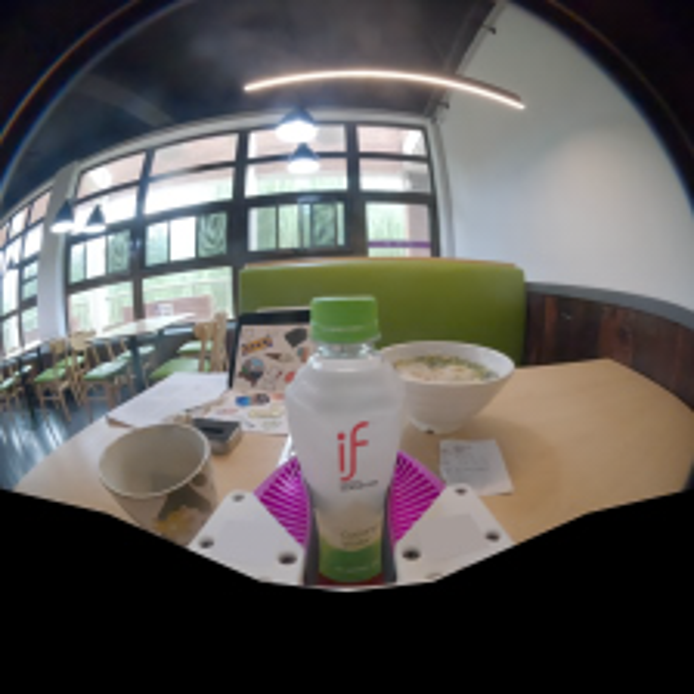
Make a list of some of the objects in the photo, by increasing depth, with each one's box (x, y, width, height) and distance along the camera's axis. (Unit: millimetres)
paper cup: [99, 424, 118, 121], 196 mm
white paper receipt: [440, 440, 74, 56], 268 mm
white bowl: [381, 341, 133, 93], 288 mm
small black device: [192, 418, 50, 37], 322 mm
white paper sheet: [105, 372, 124, 56], 502 mm
green bench seat: [239, 257, 288, 105], 1081 mm
wooden chair: [152, 313, 77, 68], 1934 mm

